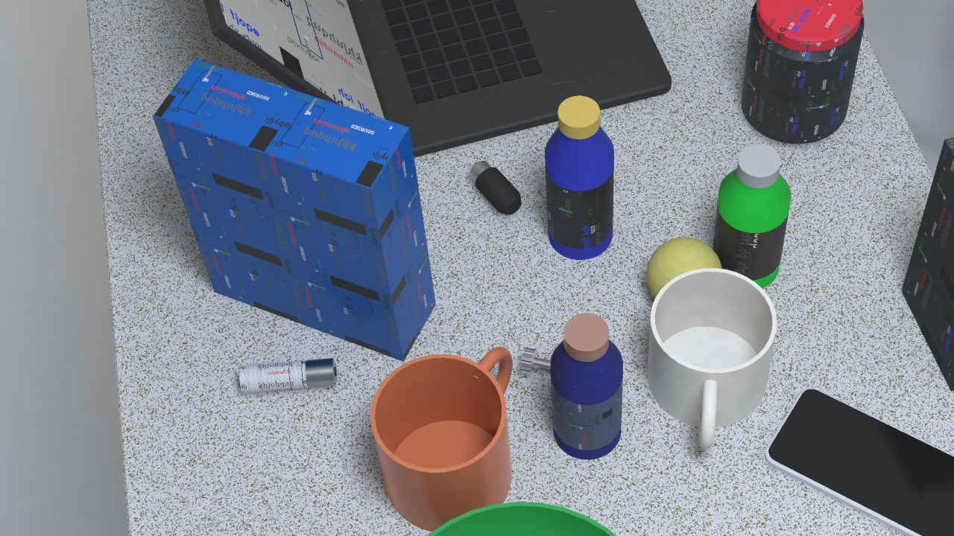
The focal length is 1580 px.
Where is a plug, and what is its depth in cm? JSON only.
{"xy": [496, 187], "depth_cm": 125.2}
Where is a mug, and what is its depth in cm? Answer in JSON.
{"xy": [711, 338], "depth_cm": 118.1}
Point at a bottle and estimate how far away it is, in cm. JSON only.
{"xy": [753, 216], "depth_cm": 113.3}
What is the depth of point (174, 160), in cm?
109.8
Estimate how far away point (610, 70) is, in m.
1.329
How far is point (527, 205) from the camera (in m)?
1.268
